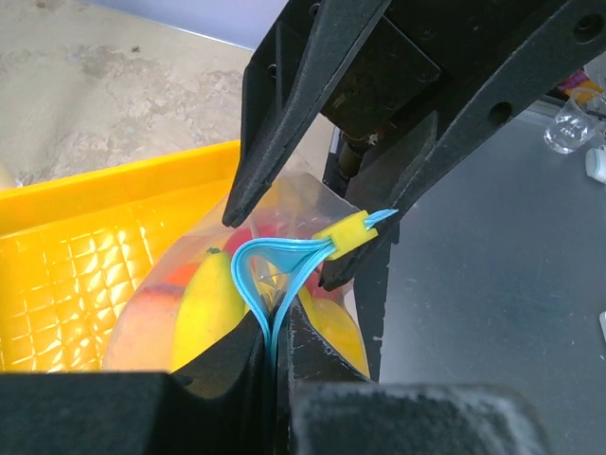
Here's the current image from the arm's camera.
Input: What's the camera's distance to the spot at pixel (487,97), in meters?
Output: 0.13 m
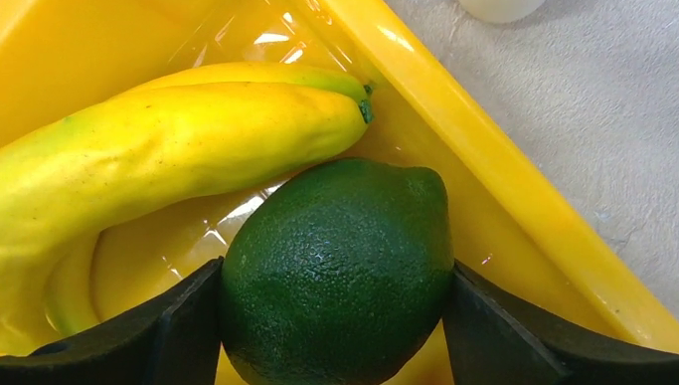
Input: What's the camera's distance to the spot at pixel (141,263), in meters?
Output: 0.18 m
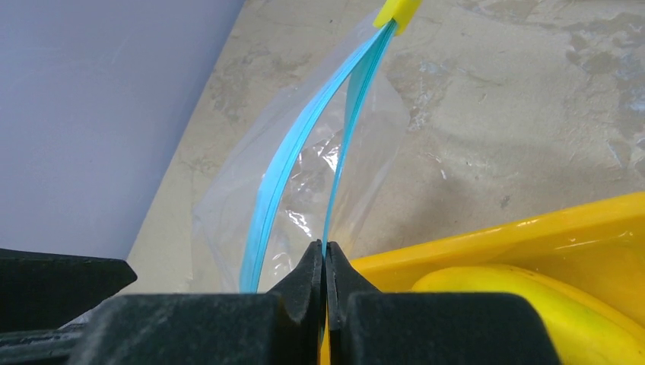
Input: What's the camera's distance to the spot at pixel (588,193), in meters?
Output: 0.22 m
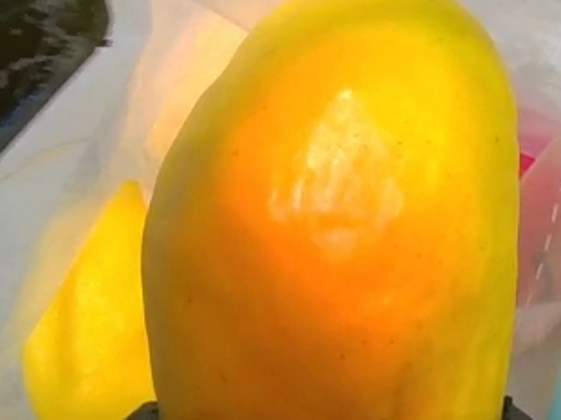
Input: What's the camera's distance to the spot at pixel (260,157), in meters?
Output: 0.10 m
